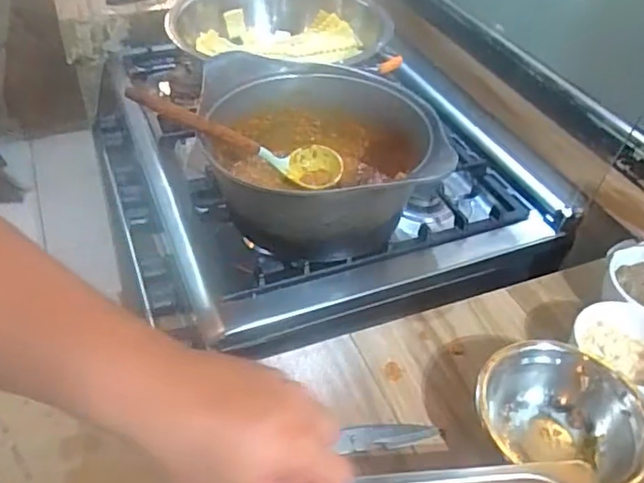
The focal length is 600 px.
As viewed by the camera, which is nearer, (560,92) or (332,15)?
(560,92)

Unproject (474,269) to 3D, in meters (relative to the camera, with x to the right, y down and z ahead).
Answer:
(0.209, 0.038, 0.822)

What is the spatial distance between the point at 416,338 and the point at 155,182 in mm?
499

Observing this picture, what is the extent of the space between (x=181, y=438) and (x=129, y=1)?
1.098 metres

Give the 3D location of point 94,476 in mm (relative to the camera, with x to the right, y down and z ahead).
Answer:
(-537, 556, 1425)

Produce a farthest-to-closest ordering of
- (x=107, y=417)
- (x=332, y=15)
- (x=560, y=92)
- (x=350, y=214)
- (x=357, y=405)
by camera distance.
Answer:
(x=332, y=15) > (x=560, y=92) > (x=350, y=214) > (x=357, y=405) > (x=107, y=417)

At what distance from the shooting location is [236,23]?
1.154 meters

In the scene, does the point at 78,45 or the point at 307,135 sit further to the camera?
the point at 78,45

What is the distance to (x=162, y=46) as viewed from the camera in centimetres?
119.2

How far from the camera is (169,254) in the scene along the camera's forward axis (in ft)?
2.955

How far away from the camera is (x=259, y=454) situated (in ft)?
1.202

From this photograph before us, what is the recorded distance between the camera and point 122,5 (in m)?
1.220

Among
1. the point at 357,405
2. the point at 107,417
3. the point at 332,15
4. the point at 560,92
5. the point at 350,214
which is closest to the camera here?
the point at 107,417

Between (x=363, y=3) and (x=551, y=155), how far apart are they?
0.450 meters

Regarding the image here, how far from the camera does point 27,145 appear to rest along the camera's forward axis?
7.820 ft

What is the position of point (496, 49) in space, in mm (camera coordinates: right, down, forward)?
(318, -349, 1097)

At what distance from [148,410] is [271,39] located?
0.952m

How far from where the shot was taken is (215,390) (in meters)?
0.366

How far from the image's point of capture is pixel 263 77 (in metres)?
0.856

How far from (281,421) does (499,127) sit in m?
0.797

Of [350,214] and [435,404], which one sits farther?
[350,214]

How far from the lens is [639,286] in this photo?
26.79 inches

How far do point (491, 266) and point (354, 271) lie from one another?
195 millimetres
